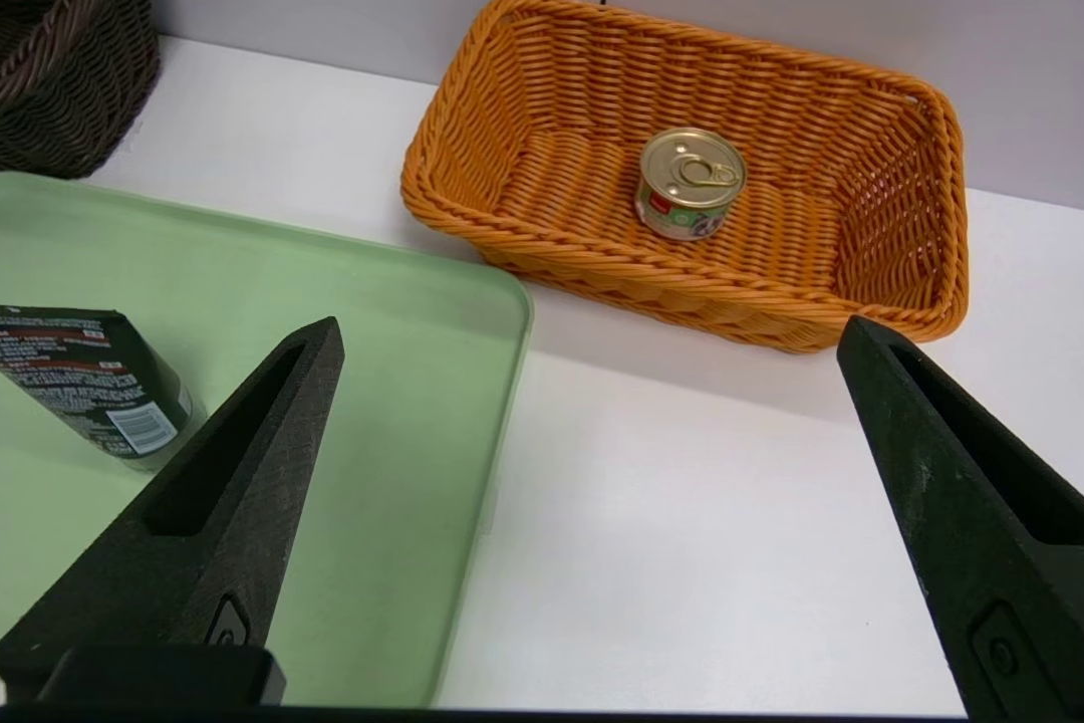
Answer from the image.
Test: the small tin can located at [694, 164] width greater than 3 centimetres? Yes.
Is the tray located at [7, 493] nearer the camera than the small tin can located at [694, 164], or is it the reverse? The tray.
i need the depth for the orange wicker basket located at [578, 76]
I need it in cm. 44.1 centimetres.
